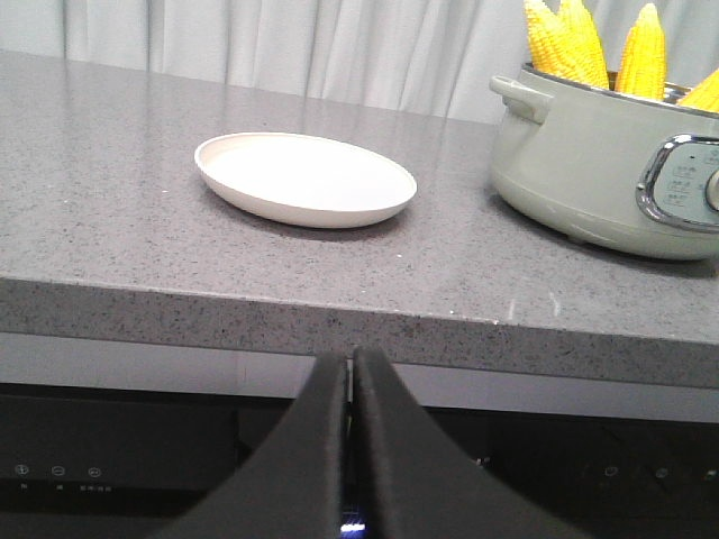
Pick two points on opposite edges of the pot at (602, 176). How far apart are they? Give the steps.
Actual size ≈ 12.4 cm
Edge pixels: (593, 242), (615, 92)
Apparent size = sqrt((615 - 593)^2 + (242 - 92)^2) = 152 px
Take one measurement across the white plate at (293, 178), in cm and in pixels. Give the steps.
Actual size ≈ 18.7 cm
Edge pixels: (197, 165), (412, 196)
Apparent size = sqrt((412 - 197)^2 + (196 - 165)^2) = 217 px
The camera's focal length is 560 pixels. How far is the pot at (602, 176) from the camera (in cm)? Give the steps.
Depth = focal length * actual size / apparent size = 560 * 12.4 / 152 = 45.7 cm
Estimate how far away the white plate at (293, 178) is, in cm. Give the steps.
Depth = focal length * actual size / apparent size = 560 * 18.7 / 217 = 48.3 cm
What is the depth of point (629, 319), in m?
0.397
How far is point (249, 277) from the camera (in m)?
0.361
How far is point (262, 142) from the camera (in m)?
0.560
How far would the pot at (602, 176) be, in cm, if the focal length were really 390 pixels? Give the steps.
Depth = focal length * actual size / apparent size = 390 * 12.4 / 152 = 31.8 cm
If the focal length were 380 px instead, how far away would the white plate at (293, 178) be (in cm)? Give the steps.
Depth = focal length * actual size / apparent size = 380 * 18.7 / 217 = 32.7 cm
